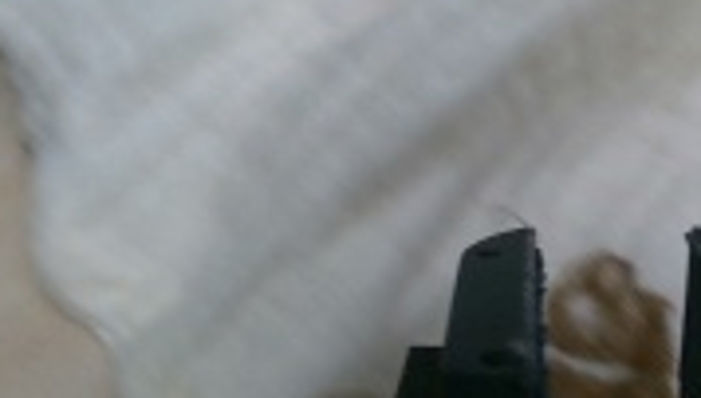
The camera's distance to the spot at pixel column 683, row 128 comes out to 15.3 centimeters.
The spot at pixel column 320, row 167 lies at roughly 16.2 centimeters from the camera.
Measured from the camera, the spot at pixel column 320, row 380 is 14.2 centimeters away.
